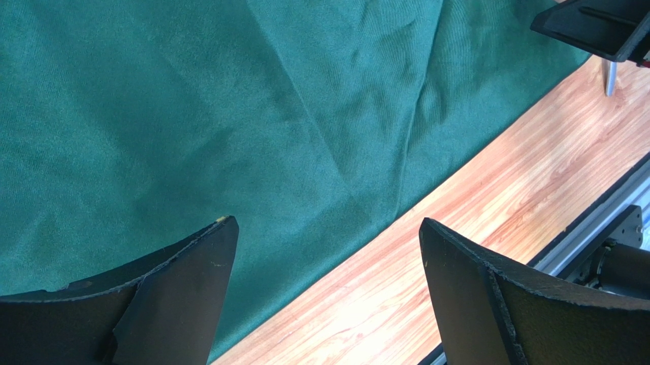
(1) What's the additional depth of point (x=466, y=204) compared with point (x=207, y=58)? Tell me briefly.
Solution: Around 4.7 inches deeper.
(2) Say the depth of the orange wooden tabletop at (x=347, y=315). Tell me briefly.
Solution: Roughly 10.3 inches from the viewpoint.
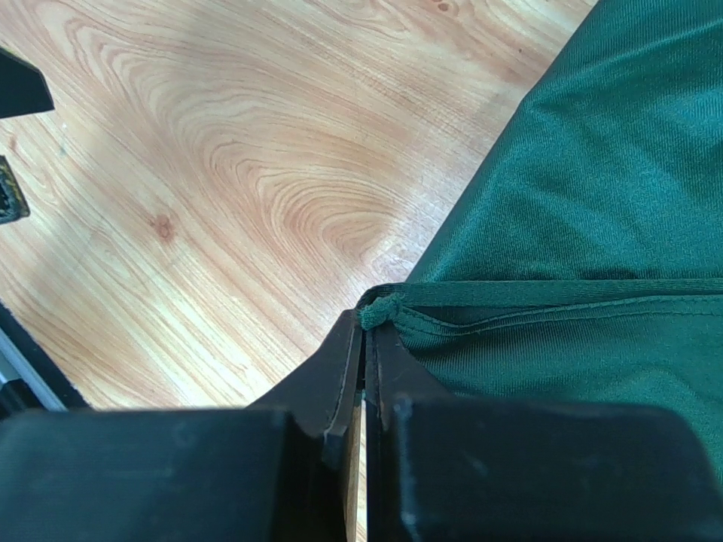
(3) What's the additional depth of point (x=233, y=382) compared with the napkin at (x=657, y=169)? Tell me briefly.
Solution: Around 3.1 inches deeper.
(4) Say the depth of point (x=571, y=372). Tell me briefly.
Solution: Roughly 6.6 inches from the viewpoint.
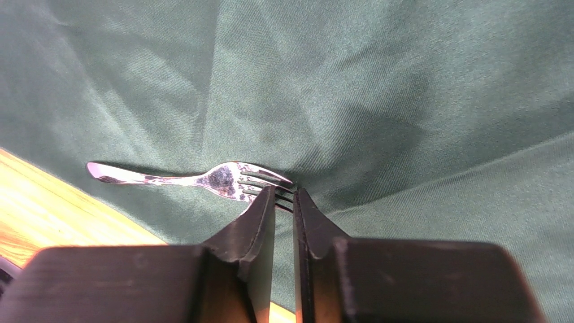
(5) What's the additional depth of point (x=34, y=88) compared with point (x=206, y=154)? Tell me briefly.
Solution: Around 1.6 inches deeper.
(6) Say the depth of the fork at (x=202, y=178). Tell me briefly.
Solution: Roughly 6.9 inches from the viewpoint.
